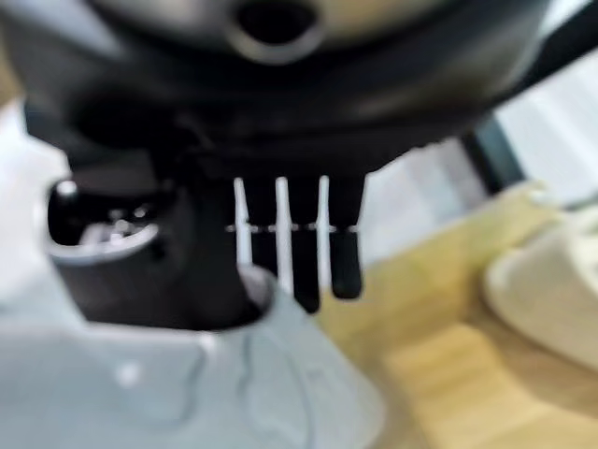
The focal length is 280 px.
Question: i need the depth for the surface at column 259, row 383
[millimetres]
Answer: 83 millimetres

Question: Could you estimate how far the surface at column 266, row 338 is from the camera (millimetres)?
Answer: 87 millimetres

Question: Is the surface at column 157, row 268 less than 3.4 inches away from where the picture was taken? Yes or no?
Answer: yes

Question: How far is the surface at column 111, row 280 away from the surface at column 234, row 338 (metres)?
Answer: 0.035 metres

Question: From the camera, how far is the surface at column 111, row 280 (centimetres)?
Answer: 6.6 centimetres

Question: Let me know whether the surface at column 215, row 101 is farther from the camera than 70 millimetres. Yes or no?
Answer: no

